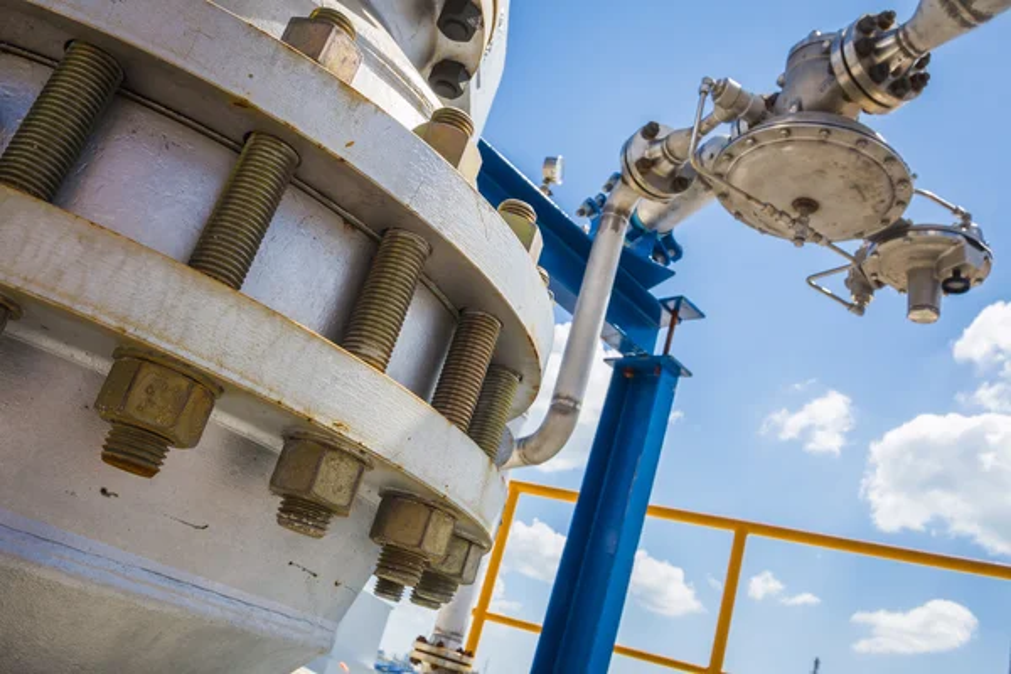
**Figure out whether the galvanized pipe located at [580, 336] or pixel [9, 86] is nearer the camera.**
Pixel [9, 86], I think.

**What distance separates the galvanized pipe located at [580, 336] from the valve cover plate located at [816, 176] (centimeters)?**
The distance is about 74.7 cm.

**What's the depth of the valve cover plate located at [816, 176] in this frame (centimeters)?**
The valve cover plate located at [816, 176] sits about 246.2 cm away.

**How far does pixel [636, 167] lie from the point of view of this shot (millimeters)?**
Roughly 3100 mm.

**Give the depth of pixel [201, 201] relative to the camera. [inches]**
Roughly 57.8 in from the viewpoint.

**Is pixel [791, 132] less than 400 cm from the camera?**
yes

